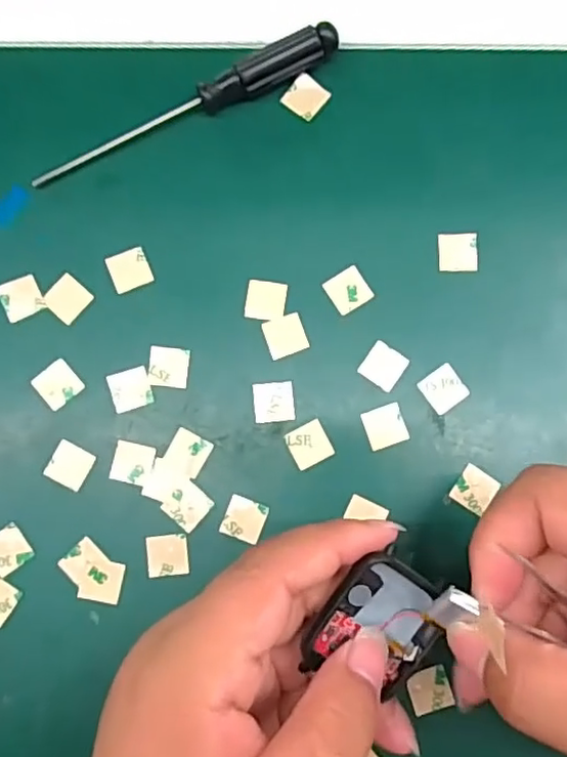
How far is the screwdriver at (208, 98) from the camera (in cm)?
25.8
